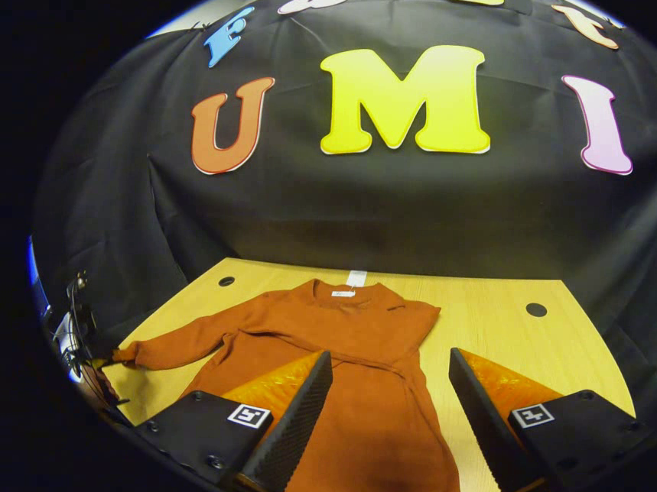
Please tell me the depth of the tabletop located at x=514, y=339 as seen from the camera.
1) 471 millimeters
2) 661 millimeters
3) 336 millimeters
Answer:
3
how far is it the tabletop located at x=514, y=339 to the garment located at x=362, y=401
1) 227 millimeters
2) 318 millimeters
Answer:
2
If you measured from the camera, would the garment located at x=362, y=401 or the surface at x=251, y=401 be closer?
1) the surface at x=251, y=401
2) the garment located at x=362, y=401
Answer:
1
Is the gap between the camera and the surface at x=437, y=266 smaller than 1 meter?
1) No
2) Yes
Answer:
2
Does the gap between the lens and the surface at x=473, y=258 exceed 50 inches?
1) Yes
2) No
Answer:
2
